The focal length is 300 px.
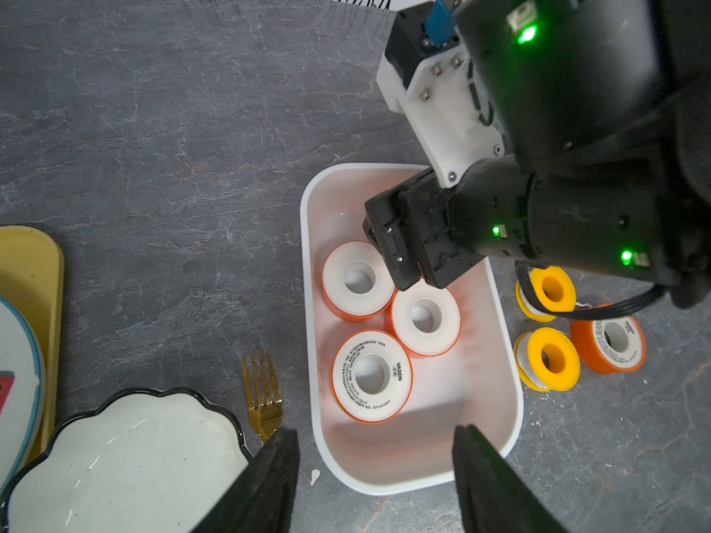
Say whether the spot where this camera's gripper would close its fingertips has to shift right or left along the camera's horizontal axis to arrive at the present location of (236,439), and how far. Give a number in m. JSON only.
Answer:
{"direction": "left", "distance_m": 0.088}

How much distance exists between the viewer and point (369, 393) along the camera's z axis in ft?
0.82

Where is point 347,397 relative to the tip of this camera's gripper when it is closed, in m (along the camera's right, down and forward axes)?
(-0.012, 0.049, 0.148)

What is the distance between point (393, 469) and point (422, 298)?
0.442ft

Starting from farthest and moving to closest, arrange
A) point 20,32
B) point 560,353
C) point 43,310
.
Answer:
point 20,32
point 560,353
point 43,310

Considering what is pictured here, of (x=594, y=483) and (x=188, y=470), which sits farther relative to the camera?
(x=594, y=483)

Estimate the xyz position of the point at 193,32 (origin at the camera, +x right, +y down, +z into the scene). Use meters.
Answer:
(-0.199, -0.272, 0.386)

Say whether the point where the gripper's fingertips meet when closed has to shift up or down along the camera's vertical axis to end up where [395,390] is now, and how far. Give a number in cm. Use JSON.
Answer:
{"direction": "down", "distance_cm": 4.7}

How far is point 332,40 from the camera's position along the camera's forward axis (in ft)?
1.38

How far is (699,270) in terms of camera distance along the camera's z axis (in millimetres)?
93

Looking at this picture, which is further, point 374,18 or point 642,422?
point 374,18

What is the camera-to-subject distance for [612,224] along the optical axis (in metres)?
0.10

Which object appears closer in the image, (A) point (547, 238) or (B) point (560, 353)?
(A) point (547, 238)

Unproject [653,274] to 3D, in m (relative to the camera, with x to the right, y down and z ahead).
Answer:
(0.105, 0.003, 0.098)

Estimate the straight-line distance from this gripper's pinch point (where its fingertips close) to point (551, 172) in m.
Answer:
0.11

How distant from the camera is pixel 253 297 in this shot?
0.29 meters

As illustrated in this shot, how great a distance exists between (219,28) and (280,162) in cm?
20.4

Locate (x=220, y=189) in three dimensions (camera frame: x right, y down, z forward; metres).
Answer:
(-0.139, -0.075, 0.320)

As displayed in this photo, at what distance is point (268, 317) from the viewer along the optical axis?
284mm

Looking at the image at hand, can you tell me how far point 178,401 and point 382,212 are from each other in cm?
18.9

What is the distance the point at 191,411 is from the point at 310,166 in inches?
9.79

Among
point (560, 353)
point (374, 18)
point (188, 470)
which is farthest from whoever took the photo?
point (374, 18)

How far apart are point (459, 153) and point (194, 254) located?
250 millimetres

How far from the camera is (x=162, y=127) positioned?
334 mm

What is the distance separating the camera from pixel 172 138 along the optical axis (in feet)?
1.09

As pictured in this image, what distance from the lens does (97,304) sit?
0.27m

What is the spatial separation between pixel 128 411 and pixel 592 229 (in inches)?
11.50
